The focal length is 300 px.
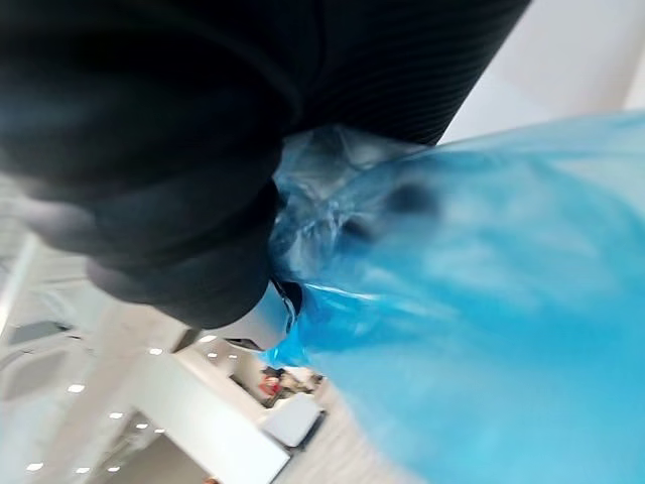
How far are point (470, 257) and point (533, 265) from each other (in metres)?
0.033

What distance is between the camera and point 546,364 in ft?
0.429

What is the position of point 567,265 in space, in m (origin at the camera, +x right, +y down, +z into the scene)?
(0.114, 0.005, 0.136)

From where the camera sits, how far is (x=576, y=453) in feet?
0.389

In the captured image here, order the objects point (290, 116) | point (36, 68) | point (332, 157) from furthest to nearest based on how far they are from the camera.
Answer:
point (332, 157)
point (290, 116)
point (36, 68)

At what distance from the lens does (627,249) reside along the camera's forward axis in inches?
5.03

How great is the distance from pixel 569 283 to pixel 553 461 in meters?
0.074

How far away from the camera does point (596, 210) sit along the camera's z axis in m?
0.137

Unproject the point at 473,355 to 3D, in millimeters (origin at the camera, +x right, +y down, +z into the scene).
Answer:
(69, 44, 132)

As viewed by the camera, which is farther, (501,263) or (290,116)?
(501,263)

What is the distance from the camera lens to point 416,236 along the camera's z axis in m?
0.129

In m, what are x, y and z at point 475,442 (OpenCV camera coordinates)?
(0.069, 0.080, 0.128)

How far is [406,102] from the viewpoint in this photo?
110mm

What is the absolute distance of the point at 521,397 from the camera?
131 mm

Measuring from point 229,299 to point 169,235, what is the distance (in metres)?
0.032

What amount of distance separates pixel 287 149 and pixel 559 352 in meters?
0.142

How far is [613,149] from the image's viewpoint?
14.1 cm

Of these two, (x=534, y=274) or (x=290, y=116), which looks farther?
(x=534, y=274)

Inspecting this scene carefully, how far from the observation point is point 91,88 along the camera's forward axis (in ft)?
0.140

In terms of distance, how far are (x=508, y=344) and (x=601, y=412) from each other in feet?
0.136

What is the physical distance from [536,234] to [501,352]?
0.183 ft

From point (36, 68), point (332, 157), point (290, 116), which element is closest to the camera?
point (36, 68)
